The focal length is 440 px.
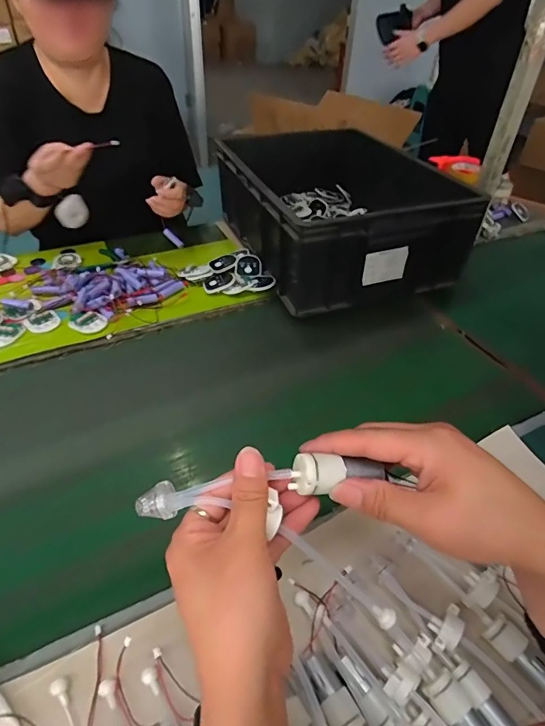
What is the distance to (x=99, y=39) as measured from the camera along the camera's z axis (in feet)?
2.88

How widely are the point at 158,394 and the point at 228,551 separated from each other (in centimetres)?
46.1

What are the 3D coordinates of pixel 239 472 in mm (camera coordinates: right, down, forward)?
(-21, 69, 279)

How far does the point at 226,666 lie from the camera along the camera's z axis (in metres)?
0.23

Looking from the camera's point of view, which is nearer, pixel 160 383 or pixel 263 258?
pixel 160 383

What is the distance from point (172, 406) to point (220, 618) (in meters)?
0.47

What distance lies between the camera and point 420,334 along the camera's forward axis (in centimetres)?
77.5

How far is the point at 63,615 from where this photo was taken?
0.52 metres

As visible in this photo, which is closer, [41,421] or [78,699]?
[78,699]

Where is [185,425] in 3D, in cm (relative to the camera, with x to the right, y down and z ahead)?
(-13.1, 9.5, 66.4)

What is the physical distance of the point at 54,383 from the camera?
661mm

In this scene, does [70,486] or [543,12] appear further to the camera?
[543,12]

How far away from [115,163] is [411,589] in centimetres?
95.3

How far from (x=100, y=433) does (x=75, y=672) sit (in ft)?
1.10

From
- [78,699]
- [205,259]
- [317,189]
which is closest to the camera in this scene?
[78,699]

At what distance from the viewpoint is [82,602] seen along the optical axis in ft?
1.75

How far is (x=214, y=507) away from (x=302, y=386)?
366 millimetres

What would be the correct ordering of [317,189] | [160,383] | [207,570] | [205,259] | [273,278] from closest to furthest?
1. [207,570]
2. [160,383]
3. [273,278]
4. [205,259]
5. [317,189]

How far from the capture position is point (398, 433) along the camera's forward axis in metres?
0.27

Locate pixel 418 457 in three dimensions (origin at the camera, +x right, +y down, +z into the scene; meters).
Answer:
(0.088, 0.057, 0.265)

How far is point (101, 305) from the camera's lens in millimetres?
730

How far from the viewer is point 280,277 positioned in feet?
2.57

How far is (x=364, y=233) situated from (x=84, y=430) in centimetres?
51.3
